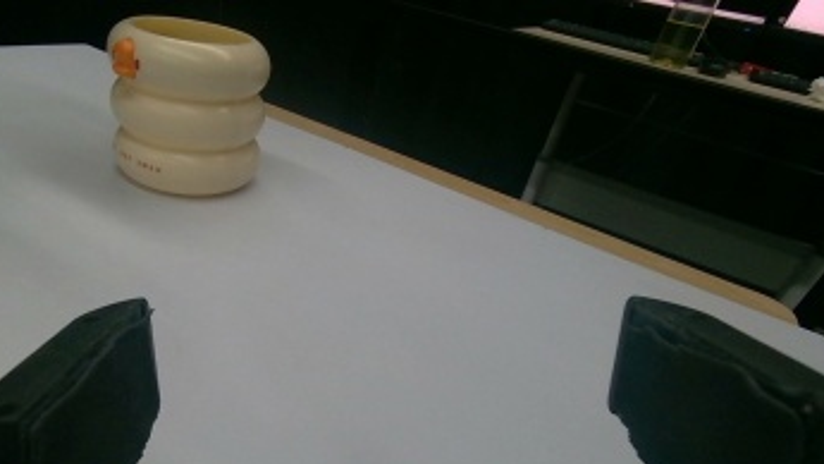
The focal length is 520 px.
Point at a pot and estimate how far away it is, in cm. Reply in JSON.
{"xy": [187, 106], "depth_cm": 32.2}
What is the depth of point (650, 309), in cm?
8.3
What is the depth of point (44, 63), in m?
0.553
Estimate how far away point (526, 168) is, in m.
1.637
